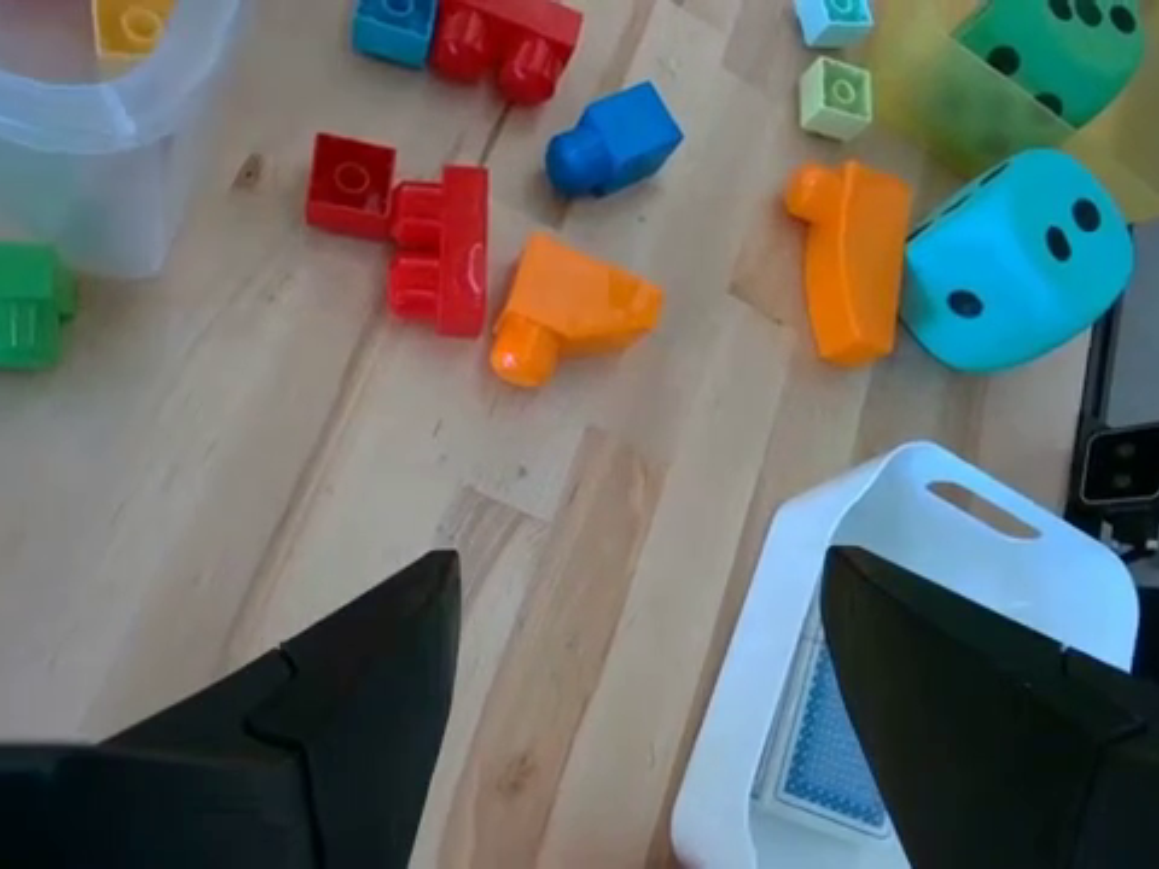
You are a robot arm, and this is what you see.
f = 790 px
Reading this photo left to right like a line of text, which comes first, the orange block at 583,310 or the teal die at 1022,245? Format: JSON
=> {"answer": "the orange block"}
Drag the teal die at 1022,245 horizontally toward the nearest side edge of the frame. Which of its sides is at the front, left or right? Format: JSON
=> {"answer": "right"}
